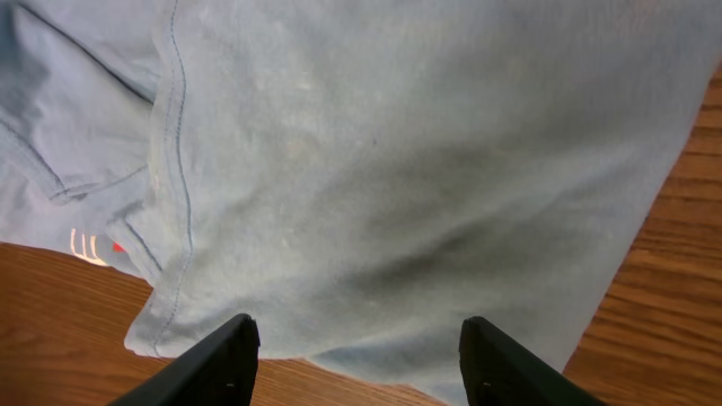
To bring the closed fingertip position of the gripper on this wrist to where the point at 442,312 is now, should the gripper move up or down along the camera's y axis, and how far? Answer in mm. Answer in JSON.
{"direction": "down", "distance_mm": 21}

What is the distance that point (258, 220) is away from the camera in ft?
0.665

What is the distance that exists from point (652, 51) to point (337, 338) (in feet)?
0.625

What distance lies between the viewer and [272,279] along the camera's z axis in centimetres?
20.8

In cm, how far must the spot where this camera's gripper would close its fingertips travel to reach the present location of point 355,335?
11.1

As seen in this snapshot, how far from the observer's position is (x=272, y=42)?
0.176m

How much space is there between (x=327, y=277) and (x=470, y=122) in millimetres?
107

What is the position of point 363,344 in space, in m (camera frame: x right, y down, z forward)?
(0.003, 0.079, 0.201)

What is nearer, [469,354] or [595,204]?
[469,354]

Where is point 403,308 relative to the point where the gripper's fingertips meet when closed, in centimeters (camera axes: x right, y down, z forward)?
(2.4, 2.0, 9.4)

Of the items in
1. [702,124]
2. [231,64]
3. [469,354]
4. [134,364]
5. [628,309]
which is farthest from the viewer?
[134,364]

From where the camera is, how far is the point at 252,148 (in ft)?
0.630

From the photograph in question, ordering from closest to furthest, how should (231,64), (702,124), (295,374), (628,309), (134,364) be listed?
(702,124) → (628,309) → (231,64) → (295,374) → (134,364)

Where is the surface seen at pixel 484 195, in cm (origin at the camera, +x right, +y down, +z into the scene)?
(5.7, -0.3, 16.5)

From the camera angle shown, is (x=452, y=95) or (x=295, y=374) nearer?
(x=452, y=95)

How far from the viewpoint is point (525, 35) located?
0.145 meters

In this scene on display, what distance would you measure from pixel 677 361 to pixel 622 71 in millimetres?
128

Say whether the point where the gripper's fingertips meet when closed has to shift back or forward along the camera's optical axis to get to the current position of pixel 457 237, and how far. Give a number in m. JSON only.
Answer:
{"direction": "forward", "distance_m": 0.079}

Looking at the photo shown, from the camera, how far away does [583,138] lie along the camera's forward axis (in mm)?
148

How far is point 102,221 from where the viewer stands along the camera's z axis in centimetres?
23.9

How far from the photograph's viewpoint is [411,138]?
0.552ft

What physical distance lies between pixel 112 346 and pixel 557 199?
320 millimetres

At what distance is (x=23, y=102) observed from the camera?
20.8cm

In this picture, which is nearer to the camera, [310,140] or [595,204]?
[595,204]

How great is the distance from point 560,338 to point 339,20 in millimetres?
180

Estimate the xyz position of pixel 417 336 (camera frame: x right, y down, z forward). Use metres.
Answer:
(0.031, 0.071, 0.191)

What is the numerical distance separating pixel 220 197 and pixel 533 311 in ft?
0.564
